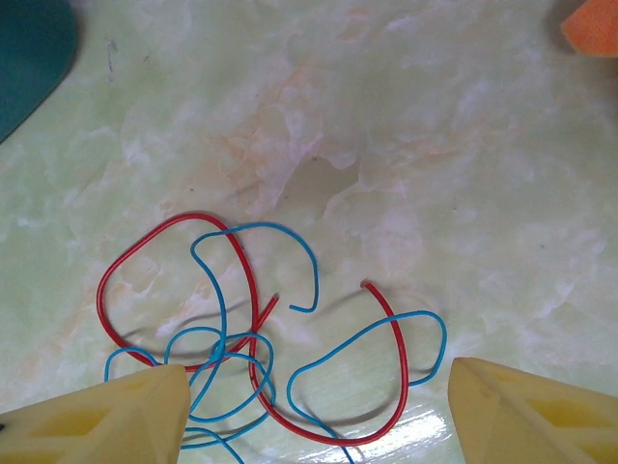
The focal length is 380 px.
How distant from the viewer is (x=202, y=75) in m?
0.21

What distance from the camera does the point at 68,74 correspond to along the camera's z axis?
0.22 meters

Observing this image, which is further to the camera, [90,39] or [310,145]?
[90,39]

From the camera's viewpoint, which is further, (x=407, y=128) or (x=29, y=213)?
(x=29, y=213)

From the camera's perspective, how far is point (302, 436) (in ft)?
0.64

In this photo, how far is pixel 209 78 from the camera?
0.683ft

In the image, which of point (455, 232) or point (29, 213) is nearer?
point (455, 232)

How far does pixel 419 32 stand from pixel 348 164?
7.7 centimetres

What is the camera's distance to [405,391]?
0.600 ft

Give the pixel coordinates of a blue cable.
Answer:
[266,225]

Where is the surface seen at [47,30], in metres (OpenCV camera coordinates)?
(-0.136, -0.104, 0.192)

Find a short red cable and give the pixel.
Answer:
(175,219)

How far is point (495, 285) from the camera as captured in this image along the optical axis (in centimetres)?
18.3

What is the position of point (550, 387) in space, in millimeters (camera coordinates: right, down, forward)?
(47, 30, 73)

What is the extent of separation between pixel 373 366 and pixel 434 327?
37mm

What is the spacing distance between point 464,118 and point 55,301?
248mm

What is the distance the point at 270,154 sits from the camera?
0.20 m

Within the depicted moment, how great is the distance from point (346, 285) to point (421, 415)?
0.07 m

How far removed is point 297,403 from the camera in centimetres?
19.5
